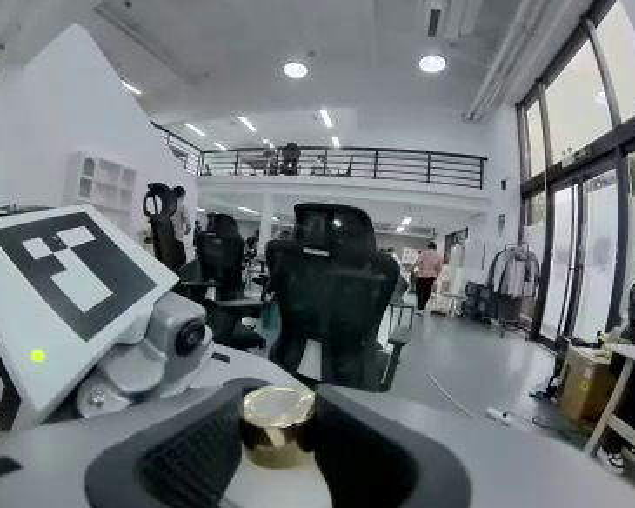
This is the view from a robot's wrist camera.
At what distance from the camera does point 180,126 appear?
About 6940mm.
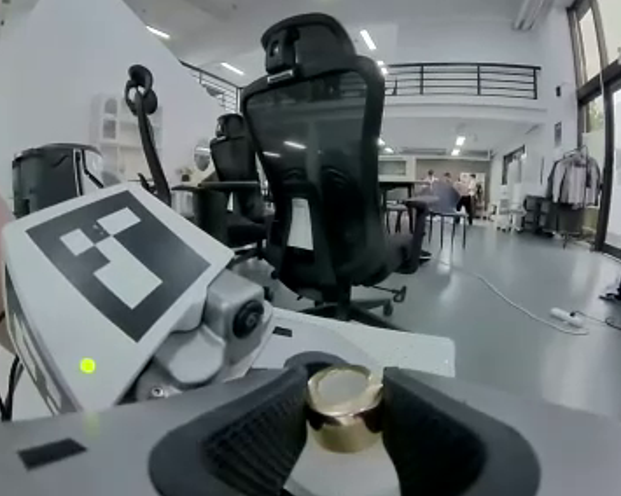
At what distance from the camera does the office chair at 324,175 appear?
About 777mm.
